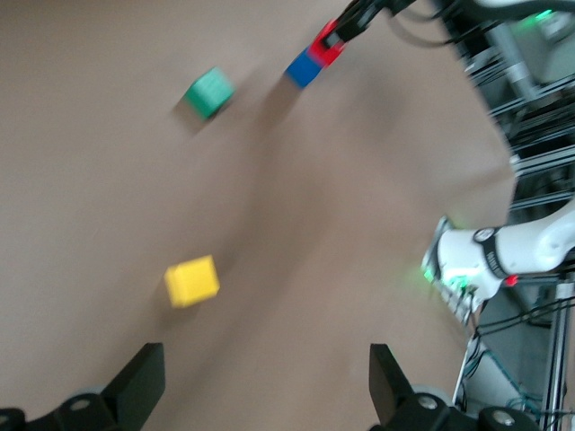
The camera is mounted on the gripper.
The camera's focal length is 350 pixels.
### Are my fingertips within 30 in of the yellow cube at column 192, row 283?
yes

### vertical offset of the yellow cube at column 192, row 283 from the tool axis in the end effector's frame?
2.1 in down

